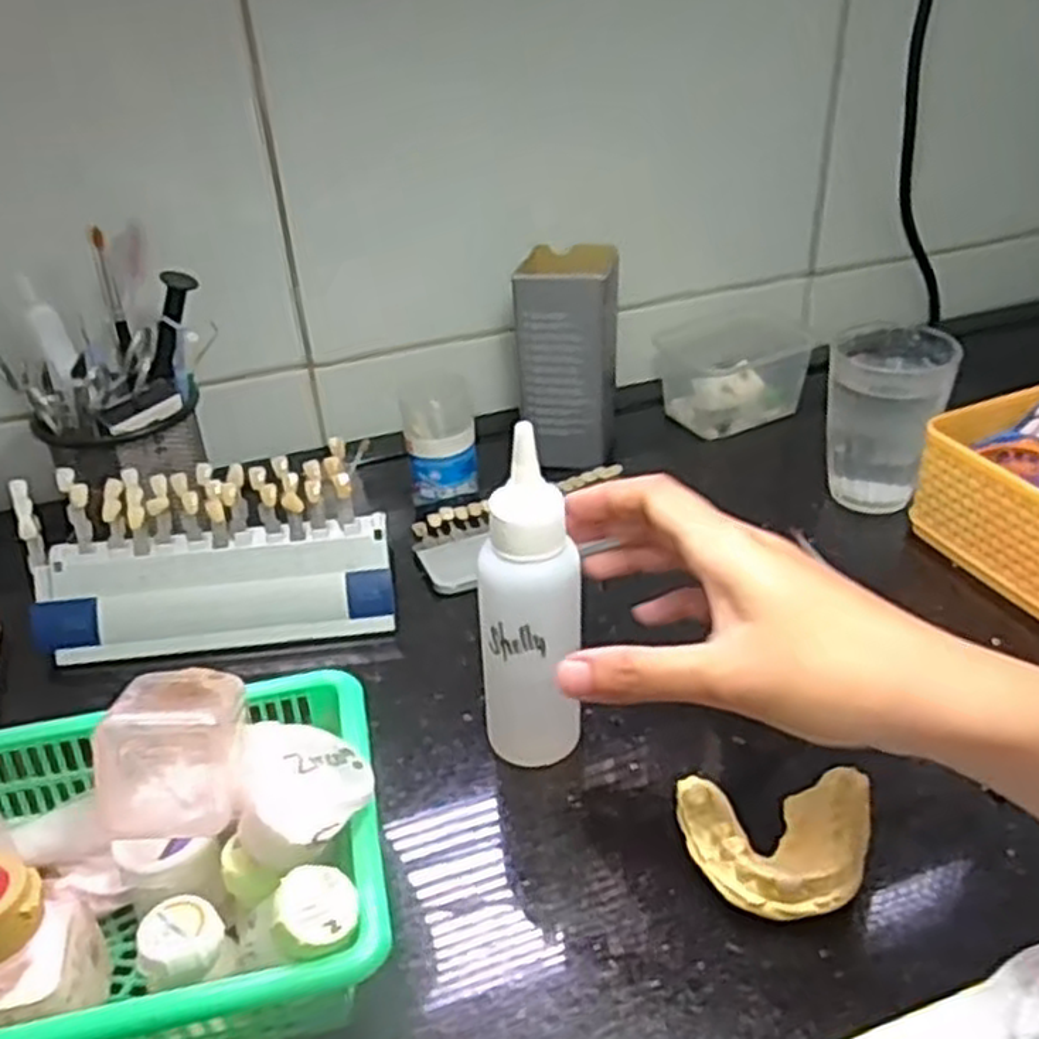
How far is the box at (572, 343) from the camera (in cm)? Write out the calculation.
Edges: (572, 247), (570, 471)
True size ≈ 14.7 cm
Apparent size = √((572 - 570)² + (471 - 247)²) = 224 px
Focal length ≈ 950 px
Distance from the camera = focal length · true size / apparent size = 950 · 14.7 / 224 = 62.3 cm
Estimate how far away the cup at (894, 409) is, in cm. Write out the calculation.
Edges: (891, 325), (891, 514)
True size ≈ 10.8 cm
Apparent size = 514 - 325 = 189 px
Distance from the camera = focal length · true size / apparent size = 950 · 10.8 / 189 = 54.3 cm
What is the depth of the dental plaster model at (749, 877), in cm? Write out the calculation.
Edges: (677, 824), (871, 824)
True size ≈ 7.1 cm
Apparent size = 871 - 677 = 194 px
Distance from the camera = focal length · true size / apparent size = 950 · 7.1 / 194 = 34.8 cm
